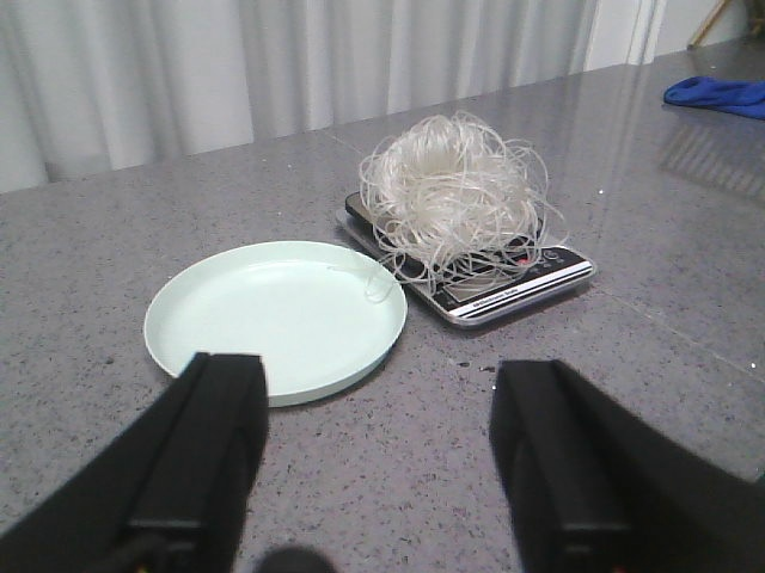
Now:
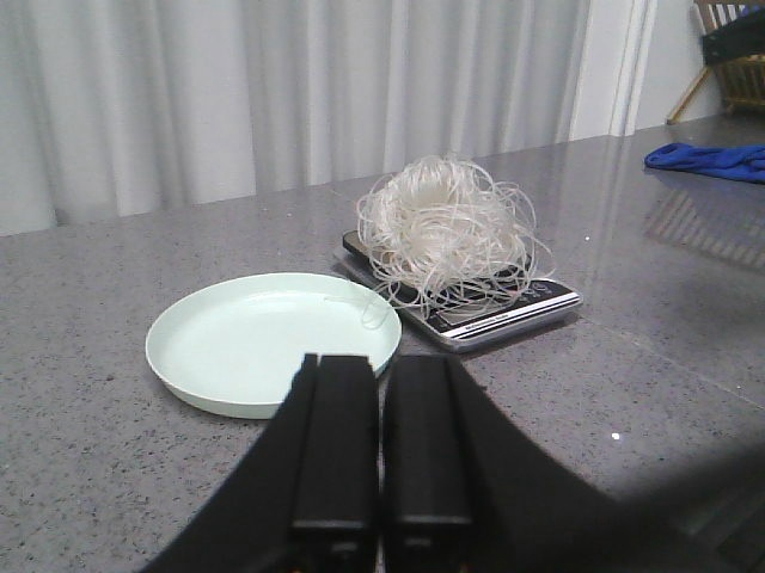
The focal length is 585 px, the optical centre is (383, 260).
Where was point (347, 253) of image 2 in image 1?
[350, 217]
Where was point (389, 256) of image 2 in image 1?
[393, 226]
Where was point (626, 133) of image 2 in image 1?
[645, 60]
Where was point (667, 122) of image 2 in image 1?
[689, 47]
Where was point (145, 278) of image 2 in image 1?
[142, 244]
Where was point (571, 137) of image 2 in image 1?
[587, 67]
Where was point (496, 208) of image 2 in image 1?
[507, 174]
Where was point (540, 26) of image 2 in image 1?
out of view
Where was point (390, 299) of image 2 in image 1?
[395, 272]
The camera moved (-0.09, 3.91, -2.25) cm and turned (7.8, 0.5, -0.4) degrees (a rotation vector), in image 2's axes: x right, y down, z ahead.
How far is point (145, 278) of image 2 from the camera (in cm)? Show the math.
Same point in image 1: (142, 244)
Lens distortion: small
Without the rotation = (142, 244) rotated by (-7.8, -0.5, 0.4) degrees = (135, 322)
Shift in y = 322 − 278 = 44 px
Pixels from centre = 322 − 260 = 62 px
Depth = (focal length × move down − pixels from centre × move ahead) ÷ shift = (585 × 3.91 − 62 × (-2.25)) ÷ 44 = (2287.35 − (-139.5)) ÷ 44 = 2426.85 ÷ 44 = 55.2 cm
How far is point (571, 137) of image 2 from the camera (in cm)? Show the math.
Same point in image 1: (587, 67)
Lens distortion: small
Without the rotation = (587, 67) rotated by (-7.8, -0.5, 0.4) degrees = (575, 154)
Shift in y = 154 − 137 = 17 px
Pixels from centre = 154 − 260 = -106 px
Depth = (focal length × move down − pixels from centre × move ahead) ÷ shift = (585 × 3.91 − (-106) × (-2.25)) ÷ 17 = (2287.35 − 238.5) ÷ 17 = 2048.85 ÷ 17 = 120.5 cm
